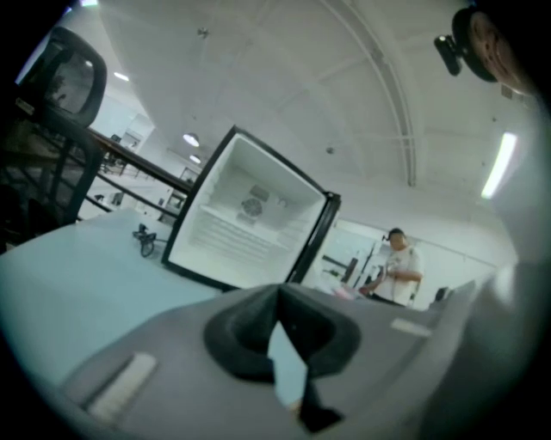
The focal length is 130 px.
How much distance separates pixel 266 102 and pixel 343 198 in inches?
127.57

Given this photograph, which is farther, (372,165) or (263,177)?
(372,165)

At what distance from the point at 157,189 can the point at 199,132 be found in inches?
91.08

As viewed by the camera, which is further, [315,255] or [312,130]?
[312,130]

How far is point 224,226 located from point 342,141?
130.88 inches

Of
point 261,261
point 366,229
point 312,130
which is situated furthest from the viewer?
point 366,229

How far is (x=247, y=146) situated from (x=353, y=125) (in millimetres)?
2994

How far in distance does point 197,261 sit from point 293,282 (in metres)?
0.32

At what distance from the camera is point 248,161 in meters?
0.43

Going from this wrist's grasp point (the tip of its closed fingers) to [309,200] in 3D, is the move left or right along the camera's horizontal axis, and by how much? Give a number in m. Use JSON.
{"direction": "right", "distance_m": 0.123}

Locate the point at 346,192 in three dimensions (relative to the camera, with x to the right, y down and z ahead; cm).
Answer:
(209.2, -83.3, 356.8)

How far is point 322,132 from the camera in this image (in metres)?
2.63

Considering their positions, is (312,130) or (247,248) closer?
(247,248)

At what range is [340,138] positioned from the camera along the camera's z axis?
2563 millimetres

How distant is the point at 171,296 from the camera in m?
0.23

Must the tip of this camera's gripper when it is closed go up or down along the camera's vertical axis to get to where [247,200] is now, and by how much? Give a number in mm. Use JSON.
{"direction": "up", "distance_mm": 136}

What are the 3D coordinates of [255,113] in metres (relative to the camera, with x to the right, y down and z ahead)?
(-0.523, -2.624, 2.625)

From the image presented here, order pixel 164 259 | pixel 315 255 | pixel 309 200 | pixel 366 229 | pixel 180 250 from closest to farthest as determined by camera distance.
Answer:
pixel 164 259 < pixel 180 250 < pixel 315 255 < pixel 309 200 < pixel 366 229

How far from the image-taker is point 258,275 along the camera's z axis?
496mm

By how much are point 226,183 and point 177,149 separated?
5294mm

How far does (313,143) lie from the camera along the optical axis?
10.060 feet

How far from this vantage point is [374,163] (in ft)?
8.78

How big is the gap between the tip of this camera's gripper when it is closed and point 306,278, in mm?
375

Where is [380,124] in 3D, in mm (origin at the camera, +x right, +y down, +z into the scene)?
(1989, -1846, 1751)

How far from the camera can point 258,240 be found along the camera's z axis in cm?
58.6

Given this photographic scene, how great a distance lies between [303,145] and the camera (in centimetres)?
330.9

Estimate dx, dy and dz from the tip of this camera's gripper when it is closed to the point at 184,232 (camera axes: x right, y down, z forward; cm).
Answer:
(-25.8, -1.9, 19.9)
